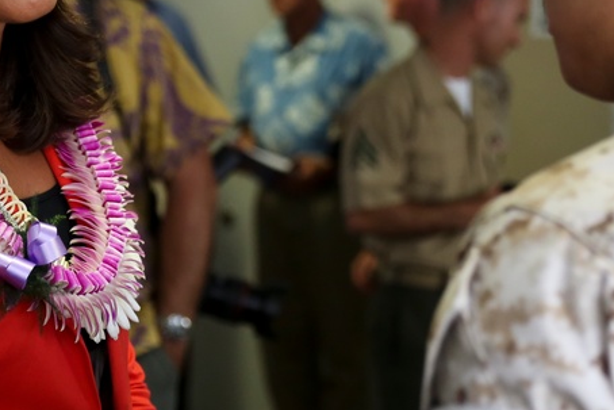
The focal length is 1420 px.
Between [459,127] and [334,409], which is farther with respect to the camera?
[334,409]

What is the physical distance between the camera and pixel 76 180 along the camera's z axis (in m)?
1.59

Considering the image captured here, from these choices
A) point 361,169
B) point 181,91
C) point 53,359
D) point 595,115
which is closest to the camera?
point 53,359

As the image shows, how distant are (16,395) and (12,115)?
1.02 feet

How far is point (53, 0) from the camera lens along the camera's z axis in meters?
1.49

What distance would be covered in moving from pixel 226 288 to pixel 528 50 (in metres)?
2.85

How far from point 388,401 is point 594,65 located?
10.8 ft

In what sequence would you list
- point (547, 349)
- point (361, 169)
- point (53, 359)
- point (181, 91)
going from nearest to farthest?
point (547, 349), point (53, 359), point (181, 91), point (361, 169)

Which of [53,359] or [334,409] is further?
[334,409]

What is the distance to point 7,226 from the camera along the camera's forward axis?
1.41 meters

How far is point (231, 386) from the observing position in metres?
6.25

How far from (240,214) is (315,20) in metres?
0.98

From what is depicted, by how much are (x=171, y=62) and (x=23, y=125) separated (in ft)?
4.69

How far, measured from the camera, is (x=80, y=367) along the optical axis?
147 cm

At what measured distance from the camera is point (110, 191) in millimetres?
1615

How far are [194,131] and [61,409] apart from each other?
5.05ft

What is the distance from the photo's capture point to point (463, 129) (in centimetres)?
422

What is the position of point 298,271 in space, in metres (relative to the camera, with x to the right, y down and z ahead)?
(-0.04, 0.26, 5.59)

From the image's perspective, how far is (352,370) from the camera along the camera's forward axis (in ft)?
18.1

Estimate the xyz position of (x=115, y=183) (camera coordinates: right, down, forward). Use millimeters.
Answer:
(-221, -25, 1632)

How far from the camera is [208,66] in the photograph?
6.34m

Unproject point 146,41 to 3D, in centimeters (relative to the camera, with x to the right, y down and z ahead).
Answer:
(-33, -34, 291)

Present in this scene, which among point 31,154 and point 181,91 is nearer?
point 31,154
